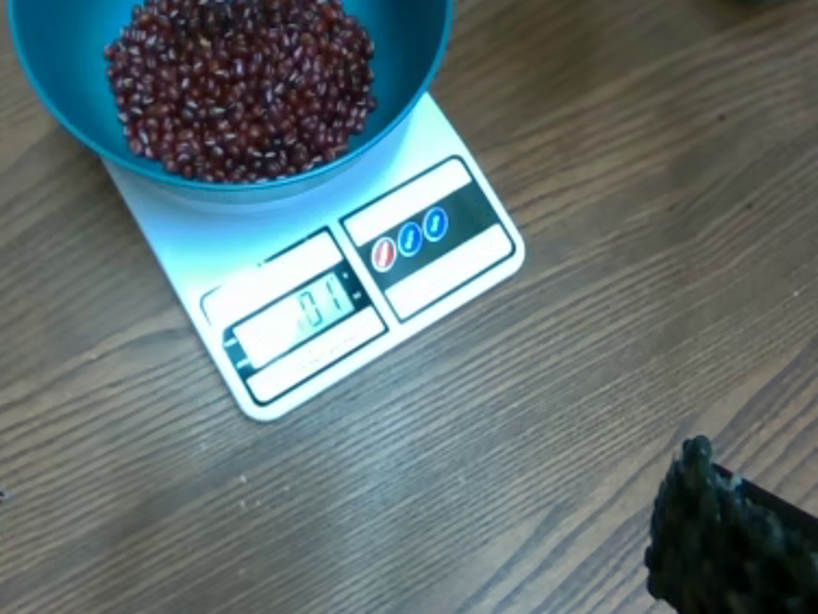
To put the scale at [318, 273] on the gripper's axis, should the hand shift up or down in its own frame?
down
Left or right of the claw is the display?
left
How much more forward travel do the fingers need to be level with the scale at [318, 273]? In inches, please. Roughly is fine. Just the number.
8
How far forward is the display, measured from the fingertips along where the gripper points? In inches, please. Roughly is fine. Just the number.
8
